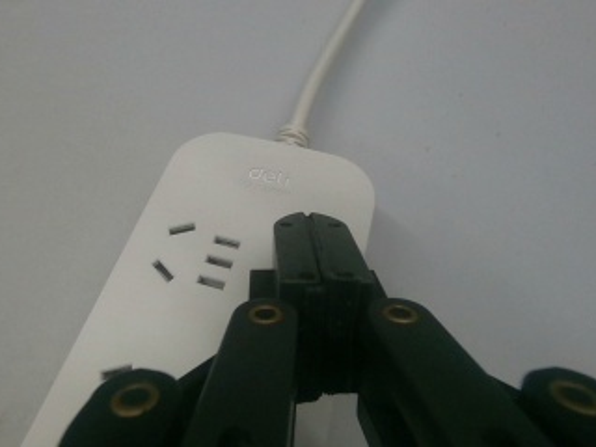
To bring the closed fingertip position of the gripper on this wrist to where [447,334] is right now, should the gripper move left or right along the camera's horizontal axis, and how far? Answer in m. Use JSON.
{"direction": "right", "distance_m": 0.025}

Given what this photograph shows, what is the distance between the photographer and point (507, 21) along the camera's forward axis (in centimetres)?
23.2

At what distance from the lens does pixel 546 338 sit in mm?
143

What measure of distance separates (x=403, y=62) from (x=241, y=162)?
0.396ft

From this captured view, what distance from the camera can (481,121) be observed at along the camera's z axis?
0.192 metres

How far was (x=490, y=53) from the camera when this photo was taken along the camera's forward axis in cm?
21.8

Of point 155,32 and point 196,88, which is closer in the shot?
point 196,88

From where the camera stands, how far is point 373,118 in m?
0.191

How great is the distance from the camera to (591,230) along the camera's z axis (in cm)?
16.5

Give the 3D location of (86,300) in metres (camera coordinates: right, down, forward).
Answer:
(-0.077, 0.028, 0.140)

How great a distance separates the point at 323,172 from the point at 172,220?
2.02 inches

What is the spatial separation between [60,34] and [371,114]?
176mm

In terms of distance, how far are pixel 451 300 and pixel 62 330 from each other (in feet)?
0.449

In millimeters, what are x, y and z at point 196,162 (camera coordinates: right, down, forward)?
(-35, -21, 136)

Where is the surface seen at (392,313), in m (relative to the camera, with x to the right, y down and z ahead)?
(0.016, 0.016, 0.072)

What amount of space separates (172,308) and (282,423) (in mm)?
69

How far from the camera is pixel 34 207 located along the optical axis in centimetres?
15.7

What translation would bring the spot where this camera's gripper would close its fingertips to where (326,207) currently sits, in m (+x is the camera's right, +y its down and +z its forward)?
(0.010, -0.011, 0.016)

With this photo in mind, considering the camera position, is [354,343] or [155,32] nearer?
[354,343]

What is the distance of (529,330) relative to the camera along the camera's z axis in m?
0.144

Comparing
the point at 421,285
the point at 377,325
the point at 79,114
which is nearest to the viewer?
the point at 377,325

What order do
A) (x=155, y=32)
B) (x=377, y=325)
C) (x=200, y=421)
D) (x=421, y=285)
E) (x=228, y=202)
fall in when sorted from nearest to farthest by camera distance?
(x=200, y=421), (x=377, y=325), (x=228, y=202), (x=421, y=285), (x=155, y=32)

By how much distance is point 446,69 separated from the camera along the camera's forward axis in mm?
209

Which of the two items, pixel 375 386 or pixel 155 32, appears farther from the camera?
pixel 155 32

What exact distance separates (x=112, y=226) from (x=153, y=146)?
4.3 cm

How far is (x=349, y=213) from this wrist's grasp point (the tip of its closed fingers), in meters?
0.024

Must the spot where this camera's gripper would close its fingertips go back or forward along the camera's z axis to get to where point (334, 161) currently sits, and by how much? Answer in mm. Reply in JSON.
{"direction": "forward", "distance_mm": 25}
